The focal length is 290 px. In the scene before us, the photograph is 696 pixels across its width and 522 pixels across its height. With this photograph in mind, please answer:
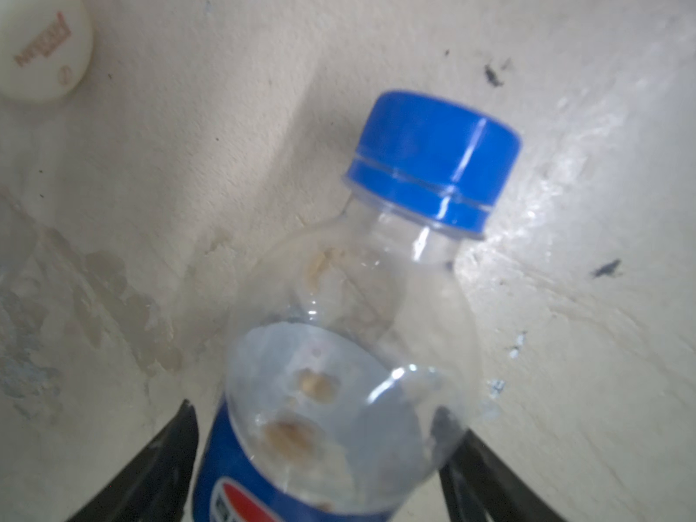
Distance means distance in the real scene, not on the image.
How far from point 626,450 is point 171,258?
183 mm

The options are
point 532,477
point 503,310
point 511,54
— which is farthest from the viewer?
point 532,477

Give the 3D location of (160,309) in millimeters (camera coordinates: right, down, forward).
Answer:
(-77, 19, 112)

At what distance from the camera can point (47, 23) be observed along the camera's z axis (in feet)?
0.204

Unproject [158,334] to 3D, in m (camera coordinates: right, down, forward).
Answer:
(-0.081, 0.029, 0.117)

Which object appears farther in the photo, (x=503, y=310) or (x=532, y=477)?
(x=532, y=477)

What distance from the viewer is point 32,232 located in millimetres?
103

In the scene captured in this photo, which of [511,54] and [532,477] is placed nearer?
[511,54]

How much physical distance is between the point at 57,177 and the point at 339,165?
10.4cm

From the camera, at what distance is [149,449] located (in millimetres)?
70

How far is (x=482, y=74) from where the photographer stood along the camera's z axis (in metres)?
0.081

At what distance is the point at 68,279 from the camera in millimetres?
110

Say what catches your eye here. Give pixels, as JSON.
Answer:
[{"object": "blue-capped bottle", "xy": [347, 316]}]

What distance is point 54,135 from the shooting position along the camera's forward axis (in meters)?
0.089

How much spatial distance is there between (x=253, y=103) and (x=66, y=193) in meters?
0.080

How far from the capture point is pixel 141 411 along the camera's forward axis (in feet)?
0.440

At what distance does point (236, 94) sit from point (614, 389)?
0.512 feet

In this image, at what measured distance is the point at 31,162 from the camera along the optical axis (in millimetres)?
93
